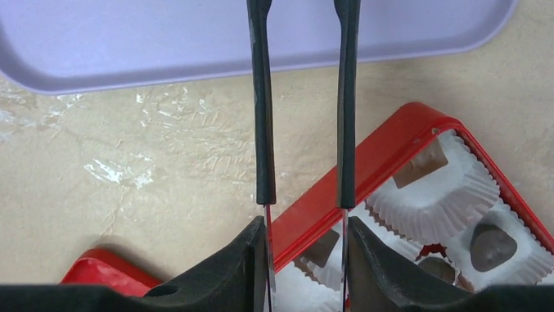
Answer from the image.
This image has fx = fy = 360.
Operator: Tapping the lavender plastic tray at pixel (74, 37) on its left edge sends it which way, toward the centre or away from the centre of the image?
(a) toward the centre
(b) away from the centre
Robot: a
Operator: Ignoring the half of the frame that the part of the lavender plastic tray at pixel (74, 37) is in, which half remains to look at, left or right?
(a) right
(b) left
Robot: a
